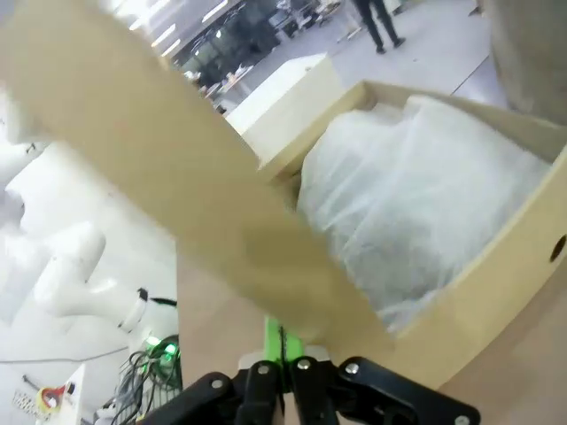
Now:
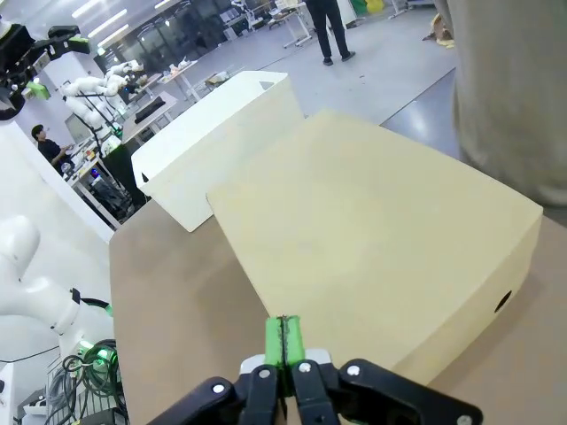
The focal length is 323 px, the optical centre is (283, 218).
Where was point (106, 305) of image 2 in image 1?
[175, 304]
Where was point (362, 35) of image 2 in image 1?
[410, 20]
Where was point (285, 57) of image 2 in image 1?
[339, 51]
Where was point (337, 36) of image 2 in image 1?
[386, 24]
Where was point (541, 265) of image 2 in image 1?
out of view
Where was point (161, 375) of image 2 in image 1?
[218, 360]
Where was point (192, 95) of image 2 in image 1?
hidden
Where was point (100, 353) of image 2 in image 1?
[168, 349]
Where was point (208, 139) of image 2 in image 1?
[255, 126]
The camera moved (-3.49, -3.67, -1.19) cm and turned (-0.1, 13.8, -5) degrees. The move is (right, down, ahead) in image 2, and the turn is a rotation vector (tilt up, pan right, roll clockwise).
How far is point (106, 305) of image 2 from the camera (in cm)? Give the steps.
Match in image 1: (175, 304)
Lens distortion: too large to triangulate
Estimated depth ≈ 83.1 cm
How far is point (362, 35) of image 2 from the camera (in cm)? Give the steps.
Match in image 1: (410, 20)
Lens distortion: too large to triangulate
Estimated depth ≈ 406.8 cm
